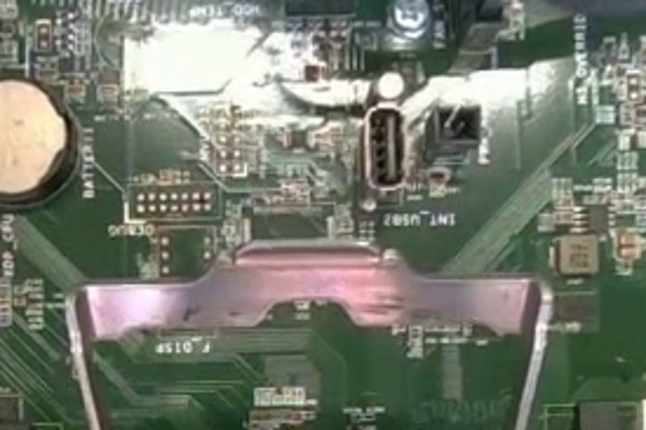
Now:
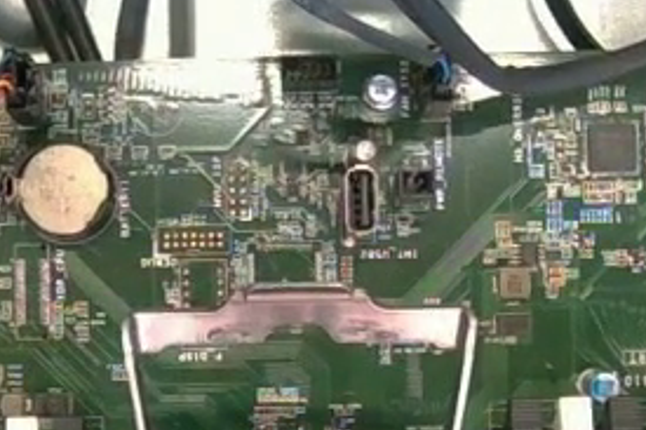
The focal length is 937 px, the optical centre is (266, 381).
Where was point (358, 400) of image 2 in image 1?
[380, 402]
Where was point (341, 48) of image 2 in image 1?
out of view
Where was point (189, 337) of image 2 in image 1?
[159, 316]
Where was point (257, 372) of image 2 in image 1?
[254, 367]
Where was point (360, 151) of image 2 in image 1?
[384, 86]
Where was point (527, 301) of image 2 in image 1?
[593, 278]
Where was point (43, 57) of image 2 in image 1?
out of view
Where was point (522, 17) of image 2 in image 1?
out of view
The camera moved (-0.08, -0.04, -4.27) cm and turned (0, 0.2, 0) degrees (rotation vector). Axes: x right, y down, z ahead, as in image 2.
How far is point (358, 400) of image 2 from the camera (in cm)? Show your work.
Match in image 1: (380, 402)
Lens distortion: small
Without the rotation = (380, 402) rotated by (0, -0.2, 0) degrees = (377, 402)
Disparity in x = 377 - 358 = 19 px
Pixels from centre = 377 - 266 = 111 px
Depth = (focal length * move right - pixels from centre * move ahead) / disparity = (937 * (-0.08) - 111 * (-4.27)) / 19 = (-74.96 - (-473.97)) / 19 = 399.01 / 19 = 21.0 cm
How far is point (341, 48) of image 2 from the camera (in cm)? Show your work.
Match in image 1: out of view, so can't triangulate
Estimated depth ~ 22.1 cm
